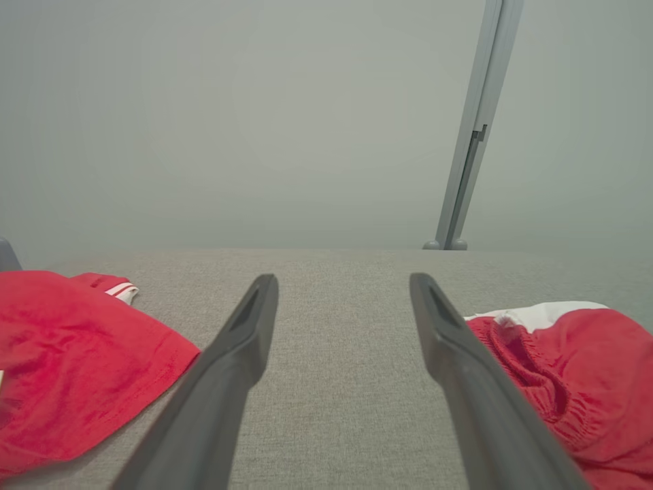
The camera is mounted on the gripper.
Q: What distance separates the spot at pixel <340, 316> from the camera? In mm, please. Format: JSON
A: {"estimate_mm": 319}
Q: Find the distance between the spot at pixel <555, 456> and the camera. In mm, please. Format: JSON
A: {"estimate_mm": 51}
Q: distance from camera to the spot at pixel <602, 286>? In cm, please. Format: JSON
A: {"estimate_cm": 39.2}
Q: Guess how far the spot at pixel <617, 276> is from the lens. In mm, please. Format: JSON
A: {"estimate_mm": 421}
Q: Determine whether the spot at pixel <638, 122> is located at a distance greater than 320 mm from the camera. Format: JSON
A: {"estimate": true}
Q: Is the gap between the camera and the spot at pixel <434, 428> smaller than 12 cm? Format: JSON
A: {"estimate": false}
